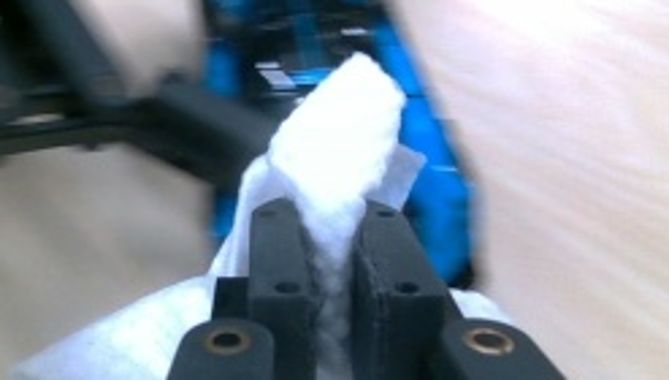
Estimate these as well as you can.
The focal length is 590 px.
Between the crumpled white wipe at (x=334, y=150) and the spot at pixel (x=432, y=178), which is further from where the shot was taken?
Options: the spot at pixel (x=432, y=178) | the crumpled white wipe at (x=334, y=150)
the spot at pixel (x=432, y=178)
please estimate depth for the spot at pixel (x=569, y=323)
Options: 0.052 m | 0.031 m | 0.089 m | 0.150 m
0.150 m
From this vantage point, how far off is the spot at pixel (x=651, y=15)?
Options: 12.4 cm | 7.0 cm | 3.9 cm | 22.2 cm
22.2 cm
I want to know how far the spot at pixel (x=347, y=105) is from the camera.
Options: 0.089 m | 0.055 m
0.089 m
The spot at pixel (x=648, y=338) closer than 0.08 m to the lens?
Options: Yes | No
No
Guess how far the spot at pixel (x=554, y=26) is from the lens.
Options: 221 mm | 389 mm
221 mm
